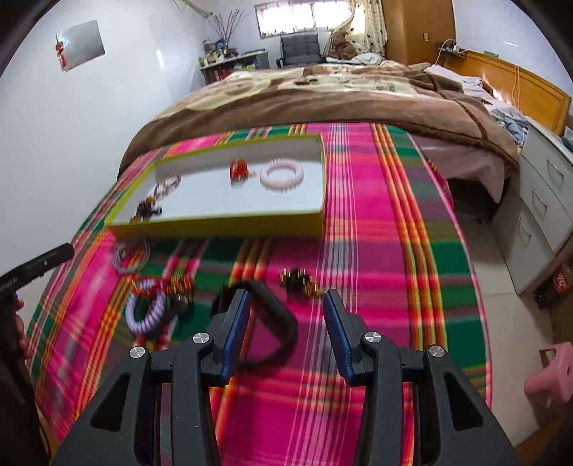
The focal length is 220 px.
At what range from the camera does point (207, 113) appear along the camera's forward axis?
68.9cm

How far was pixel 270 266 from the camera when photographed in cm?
18.3

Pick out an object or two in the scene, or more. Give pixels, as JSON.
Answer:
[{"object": "pink stool", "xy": [552, 373]}, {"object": "pink bracelet", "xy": [282, 175]}, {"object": "black band", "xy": [267, 319]}]

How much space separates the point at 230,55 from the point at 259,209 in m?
2.83

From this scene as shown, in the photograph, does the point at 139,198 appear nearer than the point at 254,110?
Yes

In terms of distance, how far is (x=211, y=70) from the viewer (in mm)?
2008

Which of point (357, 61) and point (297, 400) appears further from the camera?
point (357, 61)

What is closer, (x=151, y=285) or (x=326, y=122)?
(x=151, y=285)

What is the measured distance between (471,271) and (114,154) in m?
1.89

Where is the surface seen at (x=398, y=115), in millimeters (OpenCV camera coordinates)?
(353, -391, 541)

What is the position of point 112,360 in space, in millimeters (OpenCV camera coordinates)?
(-162, 113, 137)

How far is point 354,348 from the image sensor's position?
7.3 cm

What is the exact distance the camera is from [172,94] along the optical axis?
162.2 cm

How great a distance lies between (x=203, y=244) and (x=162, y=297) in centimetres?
6.9

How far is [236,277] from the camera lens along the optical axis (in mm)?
180

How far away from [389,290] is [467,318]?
73 mm

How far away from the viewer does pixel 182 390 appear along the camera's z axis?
1.98 inches

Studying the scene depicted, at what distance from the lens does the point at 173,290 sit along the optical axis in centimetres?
16.5
